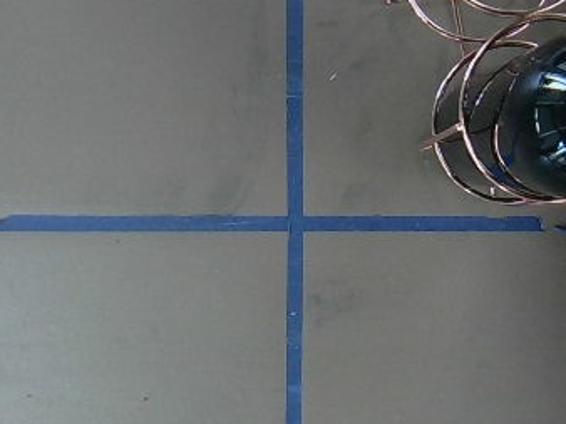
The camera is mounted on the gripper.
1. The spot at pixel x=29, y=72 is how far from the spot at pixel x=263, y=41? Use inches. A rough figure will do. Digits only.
6
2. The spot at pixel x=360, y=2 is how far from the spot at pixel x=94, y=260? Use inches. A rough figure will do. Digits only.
9
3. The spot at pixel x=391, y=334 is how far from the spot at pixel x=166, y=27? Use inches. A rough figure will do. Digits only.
9
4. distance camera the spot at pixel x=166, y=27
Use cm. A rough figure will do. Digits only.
47
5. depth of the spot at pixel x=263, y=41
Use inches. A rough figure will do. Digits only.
19
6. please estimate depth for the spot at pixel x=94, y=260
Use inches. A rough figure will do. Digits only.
19
